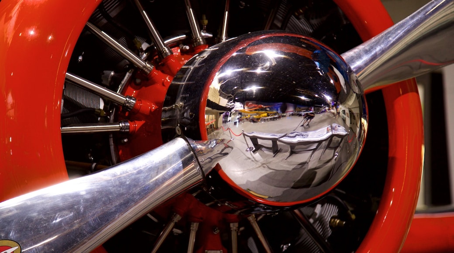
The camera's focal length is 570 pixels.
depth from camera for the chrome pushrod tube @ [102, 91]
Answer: 1.48 m
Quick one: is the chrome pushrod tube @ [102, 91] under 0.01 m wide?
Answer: no
